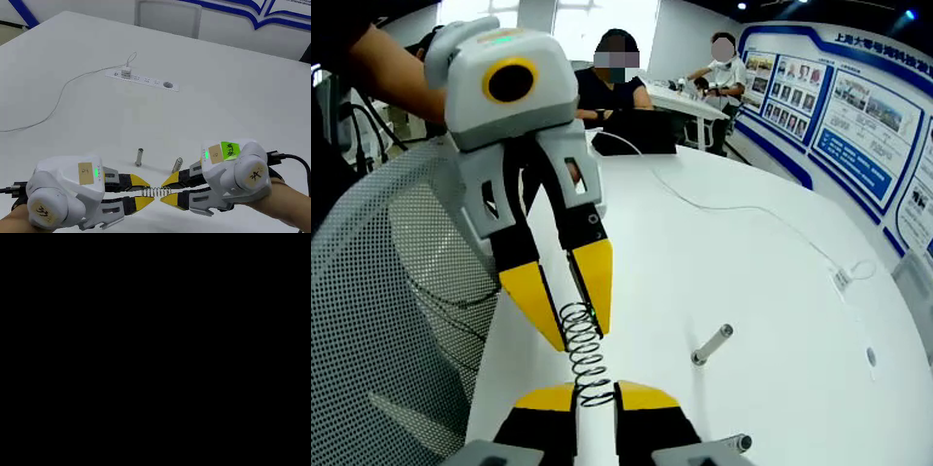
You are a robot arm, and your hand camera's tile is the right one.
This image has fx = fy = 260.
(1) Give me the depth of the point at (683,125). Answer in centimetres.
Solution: 220.6 centimetres
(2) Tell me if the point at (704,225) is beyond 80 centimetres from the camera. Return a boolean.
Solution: False
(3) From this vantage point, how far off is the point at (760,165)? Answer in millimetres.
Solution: 3137 millimetres
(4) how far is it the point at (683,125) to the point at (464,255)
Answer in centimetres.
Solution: 234.7 centimetres
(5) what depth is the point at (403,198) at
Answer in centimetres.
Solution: 16.5 centimetres
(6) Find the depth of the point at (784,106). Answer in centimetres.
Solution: 249.2 centimetres
